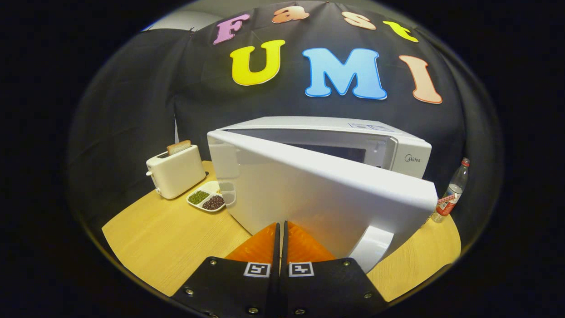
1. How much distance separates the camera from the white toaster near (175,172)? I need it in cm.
Somewhere near 41.2 centimeters.
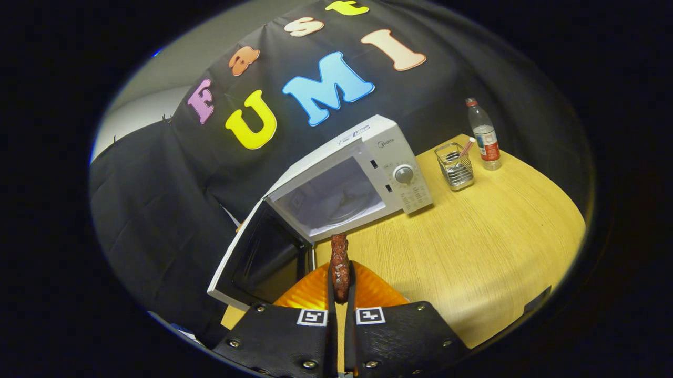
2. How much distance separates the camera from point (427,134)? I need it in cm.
Somewhere near 58.9 centimeters.
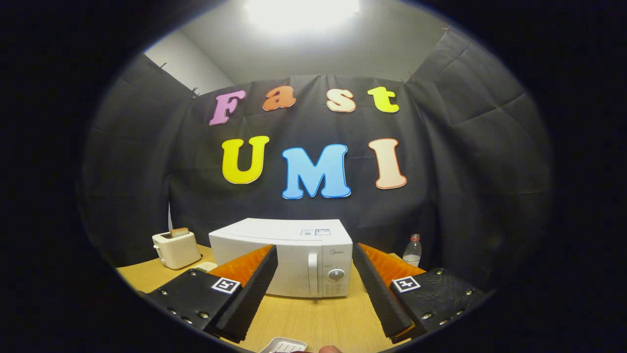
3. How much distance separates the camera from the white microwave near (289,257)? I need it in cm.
Somewhere near 34.0 centimeters.
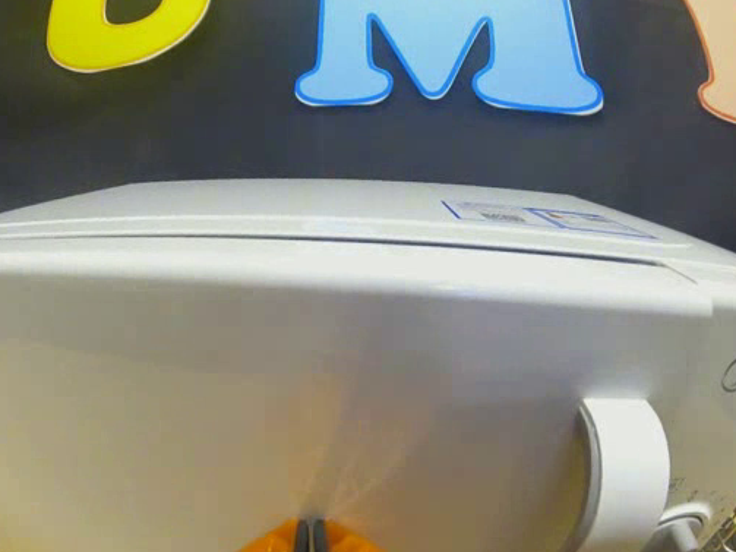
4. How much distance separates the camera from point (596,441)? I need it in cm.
Somewhere near 9.8 centimeters.
